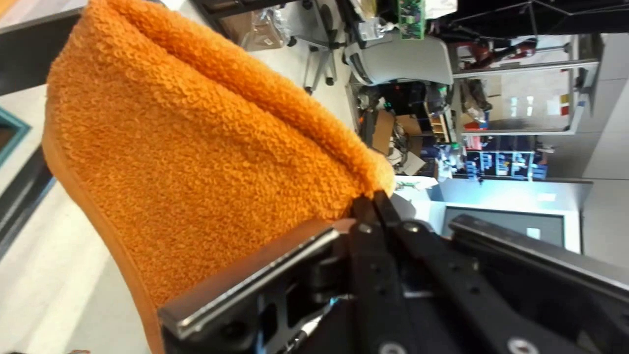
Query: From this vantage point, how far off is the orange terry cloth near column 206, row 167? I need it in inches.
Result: About 6.1 inches from the camera.
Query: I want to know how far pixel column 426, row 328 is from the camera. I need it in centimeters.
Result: Roughly 8.2 centimeters.
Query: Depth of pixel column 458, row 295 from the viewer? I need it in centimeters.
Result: Its depth is about 8.3 centimeters.
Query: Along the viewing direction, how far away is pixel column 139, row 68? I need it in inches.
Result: The camera is 6.0 inches from pixel column 139, row 68.
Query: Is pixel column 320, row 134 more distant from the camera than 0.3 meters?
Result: no
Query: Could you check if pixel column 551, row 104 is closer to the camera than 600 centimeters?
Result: yes
